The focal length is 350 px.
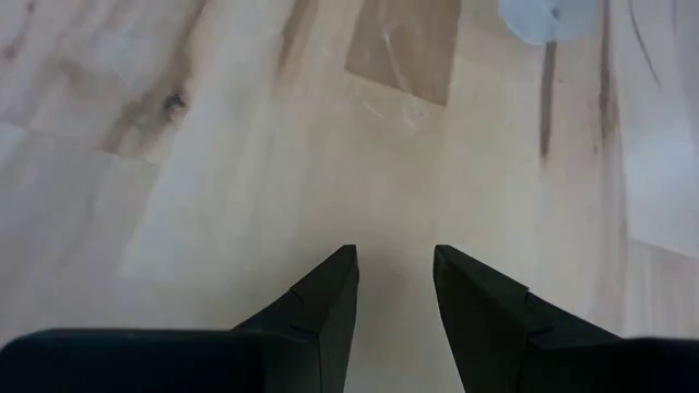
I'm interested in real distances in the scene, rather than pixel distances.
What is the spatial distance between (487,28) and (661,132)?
10.4cm

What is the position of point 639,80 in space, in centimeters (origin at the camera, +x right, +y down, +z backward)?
(15.2, -6.4, -18.5)

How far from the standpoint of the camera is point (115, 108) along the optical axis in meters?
0.11

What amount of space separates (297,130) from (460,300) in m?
0.08

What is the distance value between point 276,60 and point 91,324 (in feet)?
0.33

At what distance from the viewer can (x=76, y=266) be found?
95 mm

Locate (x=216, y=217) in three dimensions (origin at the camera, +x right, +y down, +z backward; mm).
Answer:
(-42, 5, -109)

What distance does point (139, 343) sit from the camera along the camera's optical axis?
0.04 meters

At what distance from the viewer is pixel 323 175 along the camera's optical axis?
0.12m

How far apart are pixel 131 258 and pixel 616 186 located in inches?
7.58

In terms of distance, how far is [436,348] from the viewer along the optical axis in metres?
0.12

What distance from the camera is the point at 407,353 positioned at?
112 mm

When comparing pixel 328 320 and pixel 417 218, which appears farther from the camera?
pixel 417 218

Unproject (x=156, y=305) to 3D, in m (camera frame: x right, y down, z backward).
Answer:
(-0.054, 0.029, -0.098)

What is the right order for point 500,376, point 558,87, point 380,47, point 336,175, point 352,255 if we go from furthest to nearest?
point 558,87 → point 380,47 → point 336,175 → point 352,255 → point 500,376

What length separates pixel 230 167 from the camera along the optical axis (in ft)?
0.38

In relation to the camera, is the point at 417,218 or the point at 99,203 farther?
the point at 417,218

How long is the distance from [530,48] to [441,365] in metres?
0.15

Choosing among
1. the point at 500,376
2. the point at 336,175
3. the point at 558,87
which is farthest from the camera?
the point at 558,87

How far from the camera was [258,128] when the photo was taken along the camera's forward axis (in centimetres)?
12.1

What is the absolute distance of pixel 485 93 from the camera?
0.15 metres

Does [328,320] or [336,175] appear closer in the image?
[328,320]

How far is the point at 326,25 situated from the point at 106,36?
0.08 meters
